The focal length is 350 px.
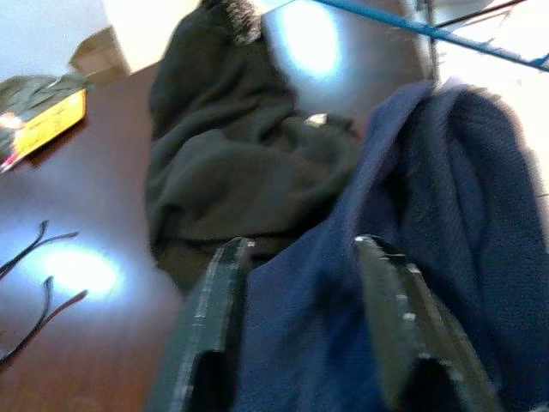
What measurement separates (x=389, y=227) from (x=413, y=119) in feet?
0.133

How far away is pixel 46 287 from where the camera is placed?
353mm

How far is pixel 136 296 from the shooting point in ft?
0.984

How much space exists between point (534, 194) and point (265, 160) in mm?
153

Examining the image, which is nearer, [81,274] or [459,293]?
[459,293]

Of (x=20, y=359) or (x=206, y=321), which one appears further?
(x=20, y=359)

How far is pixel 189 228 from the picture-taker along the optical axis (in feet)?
0.755

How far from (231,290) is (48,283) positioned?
0.361 meters

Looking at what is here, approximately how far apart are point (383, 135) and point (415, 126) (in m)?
0.013

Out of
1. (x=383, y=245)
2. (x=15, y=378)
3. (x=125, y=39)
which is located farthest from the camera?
(x=125, y=39)

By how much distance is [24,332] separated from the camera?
13.10 inches

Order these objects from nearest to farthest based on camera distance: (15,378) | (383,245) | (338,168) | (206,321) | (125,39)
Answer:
1. (206,321)
2. (383,245)
3. (338,168)
4. (15,378)
5. (125,39)

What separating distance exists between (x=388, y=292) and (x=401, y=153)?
66mm

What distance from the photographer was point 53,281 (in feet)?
1.159

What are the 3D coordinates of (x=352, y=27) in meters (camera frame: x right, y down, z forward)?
(0.082, -0.194, 0.374)

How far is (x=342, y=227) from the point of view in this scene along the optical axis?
0.125 m

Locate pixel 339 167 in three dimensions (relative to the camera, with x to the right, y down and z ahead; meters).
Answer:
(0.039, -0.024, 0.217)

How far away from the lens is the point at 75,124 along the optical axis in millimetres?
529

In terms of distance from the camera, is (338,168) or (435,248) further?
(338,168)

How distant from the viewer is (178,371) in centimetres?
6.3

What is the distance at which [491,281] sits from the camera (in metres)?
0.108

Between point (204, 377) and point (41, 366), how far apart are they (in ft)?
1.066

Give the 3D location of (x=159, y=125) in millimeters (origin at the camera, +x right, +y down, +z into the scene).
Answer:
(-118, -80, 345)
